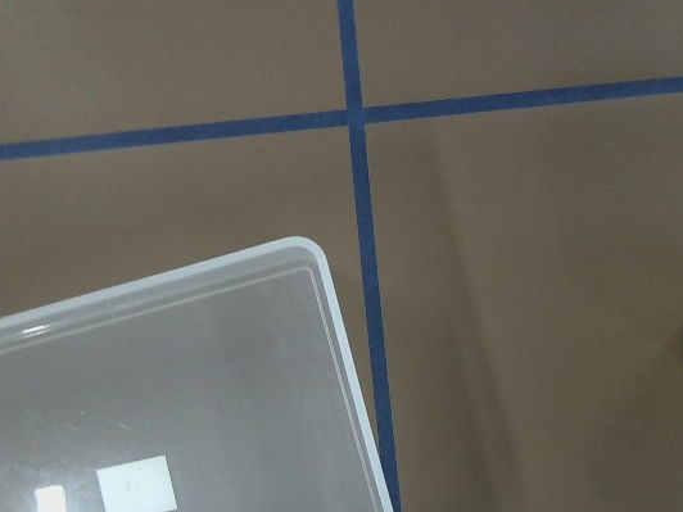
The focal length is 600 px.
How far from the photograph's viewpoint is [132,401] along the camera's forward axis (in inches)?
14.69

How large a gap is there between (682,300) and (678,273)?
1.7 cm

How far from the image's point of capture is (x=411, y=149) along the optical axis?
37.0 cm

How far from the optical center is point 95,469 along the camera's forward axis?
37.2cm

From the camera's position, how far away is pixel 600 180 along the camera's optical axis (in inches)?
14.53

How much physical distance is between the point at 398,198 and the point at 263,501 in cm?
20.7

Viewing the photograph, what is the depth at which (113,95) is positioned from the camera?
14.66 inches

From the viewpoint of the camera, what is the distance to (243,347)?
0.372 m

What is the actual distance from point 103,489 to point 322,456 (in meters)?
0.138

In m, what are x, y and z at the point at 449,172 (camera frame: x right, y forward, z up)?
(0.067, 0.370, 0.052)

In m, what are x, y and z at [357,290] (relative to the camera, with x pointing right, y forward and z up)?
(0.010, 0.372, -0.022)

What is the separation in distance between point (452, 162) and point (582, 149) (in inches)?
3.18

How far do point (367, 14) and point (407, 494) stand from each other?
300mm

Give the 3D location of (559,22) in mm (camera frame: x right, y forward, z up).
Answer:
(134, 368, 144)

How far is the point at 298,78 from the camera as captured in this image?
371 millimetres

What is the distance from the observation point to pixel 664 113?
1.207ft

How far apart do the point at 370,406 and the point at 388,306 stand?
6.3 centimetres

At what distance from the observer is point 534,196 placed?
370mm
